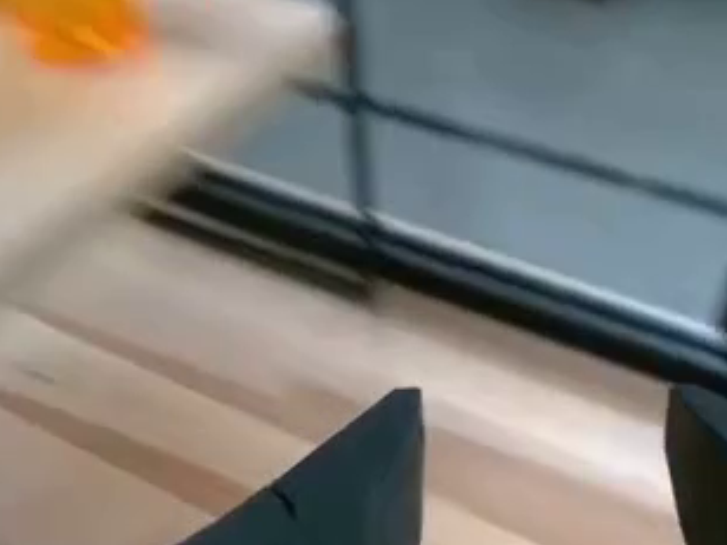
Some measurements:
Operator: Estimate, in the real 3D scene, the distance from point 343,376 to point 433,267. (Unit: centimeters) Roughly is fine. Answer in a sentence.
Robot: From point 343,376 to point 433,267 it is 7 centimeters.
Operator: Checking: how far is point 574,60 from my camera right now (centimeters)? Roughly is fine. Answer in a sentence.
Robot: In camera coordinates, point 574,60 has a depth of 225 centimeters.
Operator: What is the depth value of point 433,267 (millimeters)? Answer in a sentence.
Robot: Point 433,267 is at a depth of 364 millimeters.
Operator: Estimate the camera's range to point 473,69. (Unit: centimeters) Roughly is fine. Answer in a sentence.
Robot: From where the picture was taken, point 473,69 is about 225 centimeters away.
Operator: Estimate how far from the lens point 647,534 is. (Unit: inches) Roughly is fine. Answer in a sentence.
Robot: The z-distance from the camera to point 647,534 is 11 inches.
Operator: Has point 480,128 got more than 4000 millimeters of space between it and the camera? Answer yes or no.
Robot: No.
